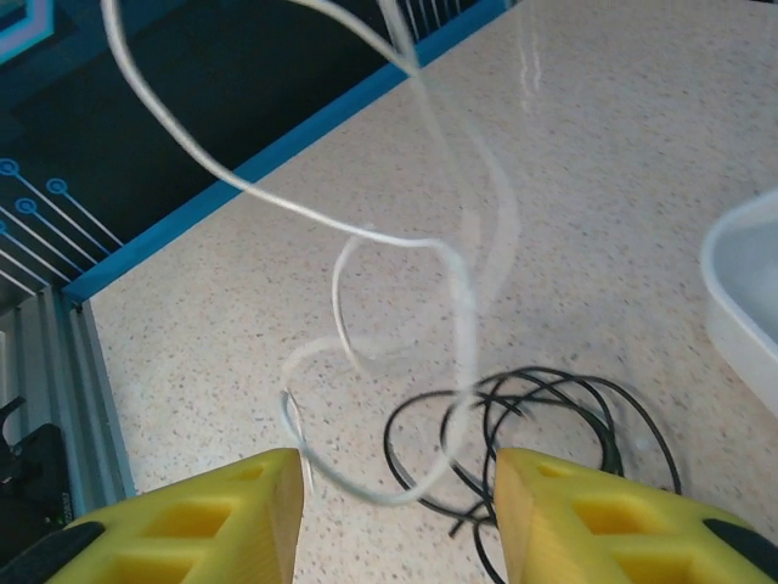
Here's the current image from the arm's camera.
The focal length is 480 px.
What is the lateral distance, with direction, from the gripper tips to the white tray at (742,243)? right 196 millimeters
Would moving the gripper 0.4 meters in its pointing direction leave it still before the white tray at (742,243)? nope
